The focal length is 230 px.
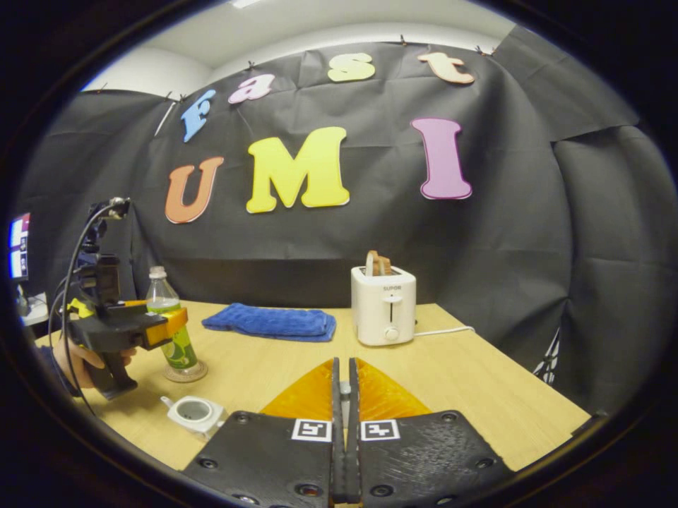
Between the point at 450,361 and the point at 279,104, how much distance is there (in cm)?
106.6

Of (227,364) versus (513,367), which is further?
(227,364)

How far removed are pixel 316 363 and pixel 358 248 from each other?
37.9 centimetres

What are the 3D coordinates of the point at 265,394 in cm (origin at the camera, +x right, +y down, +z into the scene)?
(-11.3, 23.9, 26.8)

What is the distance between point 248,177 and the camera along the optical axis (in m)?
0.70

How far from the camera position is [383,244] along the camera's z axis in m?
0.63

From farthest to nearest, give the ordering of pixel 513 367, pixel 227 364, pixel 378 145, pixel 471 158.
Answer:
1. pixel 378 145
2. pixel 471 158
3. pixel 227 364
4. pixel 513 367

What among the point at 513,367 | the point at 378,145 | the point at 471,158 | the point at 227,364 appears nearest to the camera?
the point at 513,367

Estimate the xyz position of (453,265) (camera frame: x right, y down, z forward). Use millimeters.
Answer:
(336, 37, 603)

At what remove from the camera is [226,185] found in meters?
0.71

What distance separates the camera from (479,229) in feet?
1.82

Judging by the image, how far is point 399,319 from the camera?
416 millimetres

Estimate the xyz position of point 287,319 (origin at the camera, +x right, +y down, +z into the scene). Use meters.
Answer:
(-0.133, 0.190, 0.550)

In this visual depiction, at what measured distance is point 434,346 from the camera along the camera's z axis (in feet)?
1.30

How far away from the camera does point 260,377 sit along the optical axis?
31.4 centimetres

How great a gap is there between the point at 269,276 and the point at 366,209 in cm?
37.3

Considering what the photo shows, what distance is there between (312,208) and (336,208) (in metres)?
0.07

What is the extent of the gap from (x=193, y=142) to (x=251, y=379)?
107.4 centimetres

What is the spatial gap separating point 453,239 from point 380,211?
229 mm

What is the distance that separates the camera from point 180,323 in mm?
260

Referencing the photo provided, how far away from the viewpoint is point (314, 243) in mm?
657

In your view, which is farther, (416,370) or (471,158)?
(471,158)
